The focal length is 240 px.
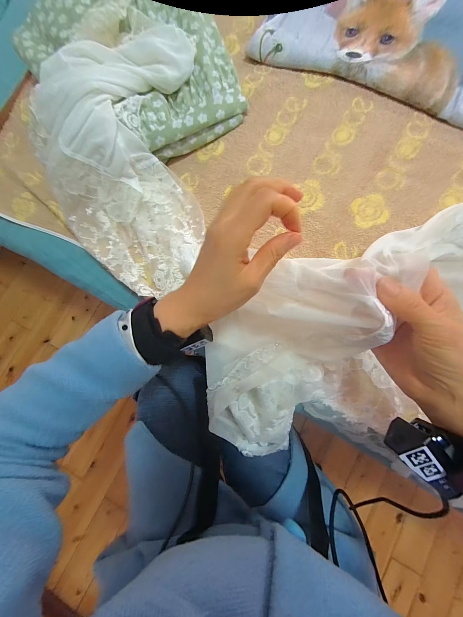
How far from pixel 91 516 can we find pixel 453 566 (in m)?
1.063

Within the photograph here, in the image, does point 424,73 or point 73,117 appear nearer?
point 73,117

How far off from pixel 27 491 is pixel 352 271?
0.289m

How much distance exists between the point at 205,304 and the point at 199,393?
224mm

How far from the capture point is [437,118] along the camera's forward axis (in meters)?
0.361

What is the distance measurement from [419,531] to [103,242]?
1096 mm

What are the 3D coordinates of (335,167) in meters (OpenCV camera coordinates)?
(0.157, -0.213, 0.361)

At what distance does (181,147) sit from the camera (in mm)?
382

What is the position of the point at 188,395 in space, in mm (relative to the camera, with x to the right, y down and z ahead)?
(-66, 133, 361)

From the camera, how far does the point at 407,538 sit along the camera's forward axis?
68.7 centimetres

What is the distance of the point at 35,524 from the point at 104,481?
0.789 m

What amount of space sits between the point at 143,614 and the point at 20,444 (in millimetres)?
147

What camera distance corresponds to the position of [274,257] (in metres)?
0.192

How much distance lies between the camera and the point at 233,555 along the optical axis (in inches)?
6.95

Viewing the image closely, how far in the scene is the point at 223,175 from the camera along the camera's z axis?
38.1 centimetres

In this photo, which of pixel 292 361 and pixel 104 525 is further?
pixel 104 525

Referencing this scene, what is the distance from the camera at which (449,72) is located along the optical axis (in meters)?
0.361

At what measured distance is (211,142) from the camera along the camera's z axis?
15.41 inches

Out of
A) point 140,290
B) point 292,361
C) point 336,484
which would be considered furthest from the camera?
point 336,484

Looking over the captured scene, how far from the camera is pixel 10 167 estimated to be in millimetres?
443

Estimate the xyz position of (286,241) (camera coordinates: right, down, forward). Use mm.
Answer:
(43, -53, 189)

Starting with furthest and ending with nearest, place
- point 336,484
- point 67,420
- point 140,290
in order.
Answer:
point 336,484 > point 140,290 > point 67,420

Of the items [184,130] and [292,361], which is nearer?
[292,361]
